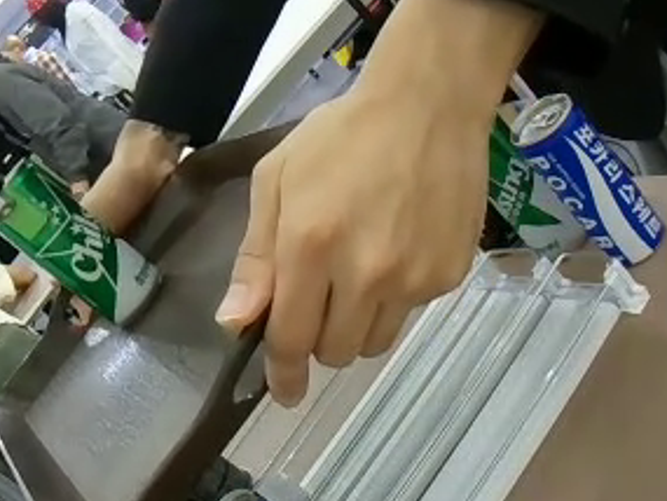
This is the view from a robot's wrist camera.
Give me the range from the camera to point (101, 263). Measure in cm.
Estimated at 57.0 centimeters.
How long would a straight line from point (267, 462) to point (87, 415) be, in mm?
I'd say 240 millimeters.
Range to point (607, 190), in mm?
That's 582 millimeters.
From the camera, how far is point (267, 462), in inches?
That's 30.8 inches.
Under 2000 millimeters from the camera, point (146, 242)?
Yes
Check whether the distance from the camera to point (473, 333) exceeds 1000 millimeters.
No
